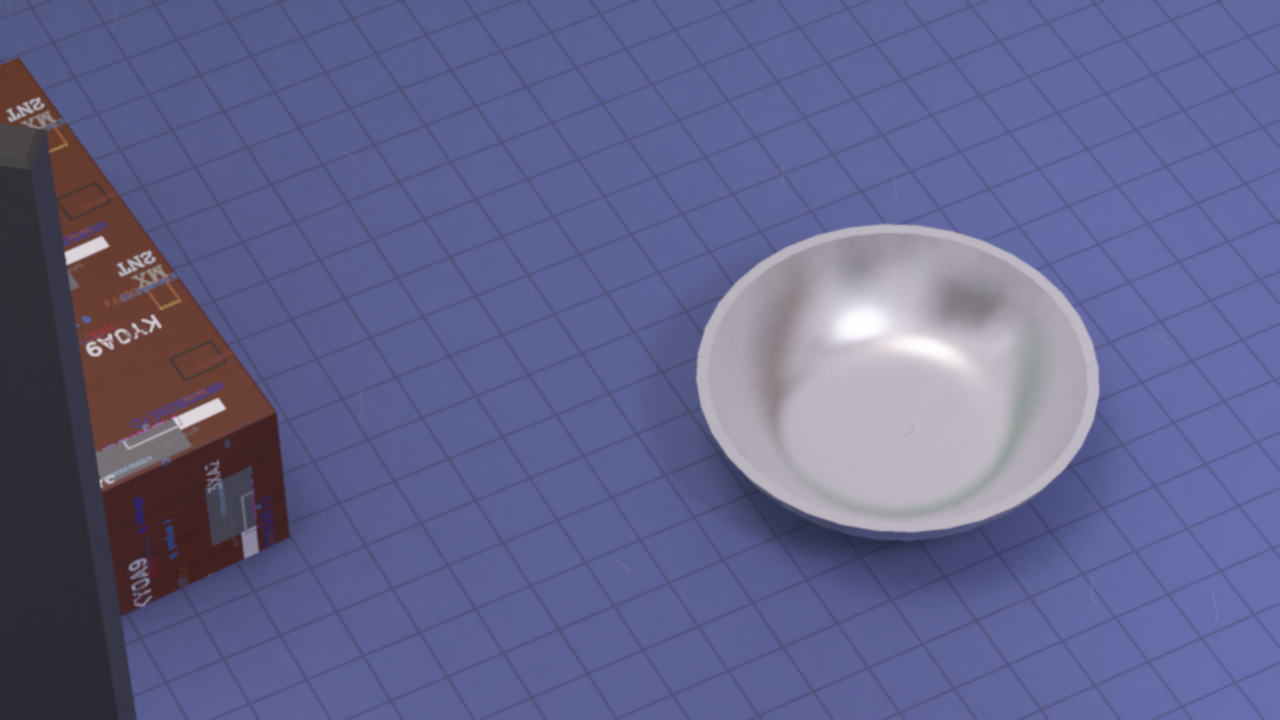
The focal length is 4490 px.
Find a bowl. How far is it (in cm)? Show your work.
Position in the image: (897, 380)
Opposite edges: (697, 375), (1098, 389)
Span in the image = √((1098 − 697)² + (389 − 375)²) = 401 px
Actual span ≈ 10.4 cm
Distance from the camera = focal length × actual span ÷ span in the image = 4490 × 10.4 ÷ 401 = 116.4 cm
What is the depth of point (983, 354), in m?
1.20
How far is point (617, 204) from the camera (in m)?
1.25
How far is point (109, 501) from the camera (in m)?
1.12
